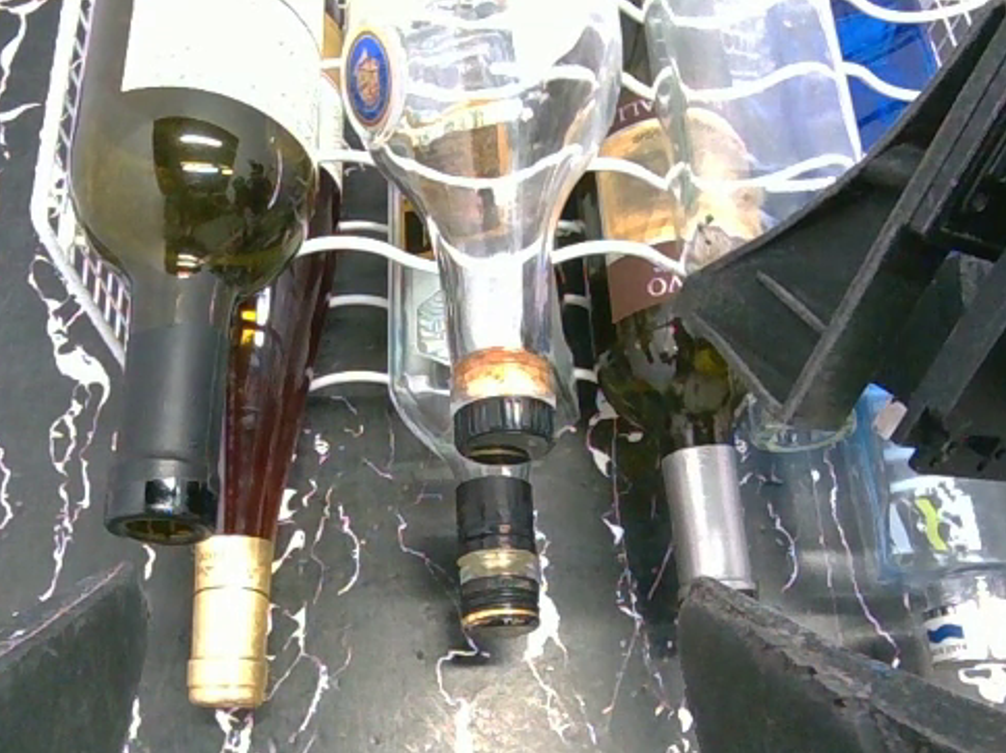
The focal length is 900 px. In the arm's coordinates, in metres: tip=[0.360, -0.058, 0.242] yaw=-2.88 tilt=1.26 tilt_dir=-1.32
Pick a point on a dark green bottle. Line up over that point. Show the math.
Dark green bottle: pixel (179, 185)
Going straight down, the gripper lands at: (395, 738)
Gap right in the picture: about -0.065 m
Gap up in the picture: about 0.133 m
Picture right, in the arm's axes = (cos(yaw), sin(yaw)) = (cos(-2.88), sin(-2.88)) = (-0.966, -0.259)
Picture up, in the arm's axes = (-sin(yaw), cos(yaw)) = (0.259, -0.966)
Move = gap right * picture right + gap up * picture up = -0.065 * (-0.966, -0.259) + 0.133 * (0.259, -0.966) = (0.097, -0.112) m
Target = tip + move = (0.360, -0.058) + (0.097, -0.112) = (0.457, -0.170) m
Length of the move = sqrt(0.097^2 + (-0.112)^2) = 0.148 m
Lined up already (within 0.02 m)? 0.148 >= 0.02, so no
